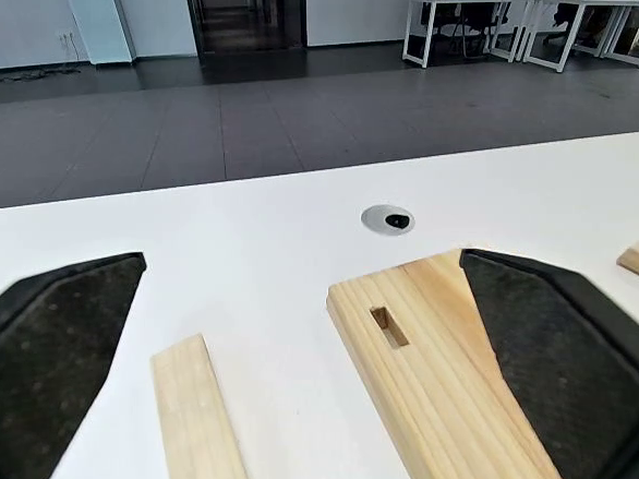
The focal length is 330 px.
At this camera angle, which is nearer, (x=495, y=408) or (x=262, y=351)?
(x=495, y=408)

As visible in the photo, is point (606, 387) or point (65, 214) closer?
point (606, 387)

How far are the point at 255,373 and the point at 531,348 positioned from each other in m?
0.211

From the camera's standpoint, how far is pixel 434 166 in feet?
1.773

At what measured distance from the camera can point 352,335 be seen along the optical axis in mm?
246

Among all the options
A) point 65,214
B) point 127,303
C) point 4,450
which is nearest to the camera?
point 4,450

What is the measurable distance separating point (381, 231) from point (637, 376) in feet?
1.179

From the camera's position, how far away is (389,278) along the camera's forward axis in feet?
0.947

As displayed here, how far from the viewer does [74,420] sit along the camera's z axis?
66 mm

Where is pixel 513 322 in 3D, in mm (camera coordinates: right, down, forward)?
(44, 19, 74)

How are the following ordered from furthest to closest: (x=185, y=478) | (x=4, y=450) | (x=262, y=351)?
1. (x=262, y=351)
2. (x=185, y=478)
3. (x=4, y=450)

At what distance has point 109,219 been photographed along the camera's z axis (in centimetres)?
43.1

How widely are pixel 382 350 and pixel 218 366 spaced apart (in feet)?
0.405

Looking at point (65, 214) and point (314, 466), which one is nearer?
point (314, 466)

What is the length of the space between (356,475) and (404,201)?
0.343 m

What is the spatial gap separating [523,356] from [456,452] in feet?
0.464

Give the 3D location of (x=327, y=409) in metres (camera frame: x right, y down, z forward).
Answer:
(0.006, 0.116, 0.219)

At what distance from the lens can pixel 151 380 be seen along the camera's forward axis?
0.791 ft

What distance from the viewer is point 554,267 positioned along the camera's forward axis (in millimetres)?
70

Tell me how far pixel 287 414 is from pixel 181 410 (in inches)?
2.73

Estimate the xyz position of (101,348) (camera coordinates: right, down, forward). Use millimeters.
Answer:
(-50, 25, 77)

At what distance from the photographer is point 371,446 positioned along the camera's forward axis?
0.200 m

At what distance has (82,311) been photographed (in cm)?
7.2
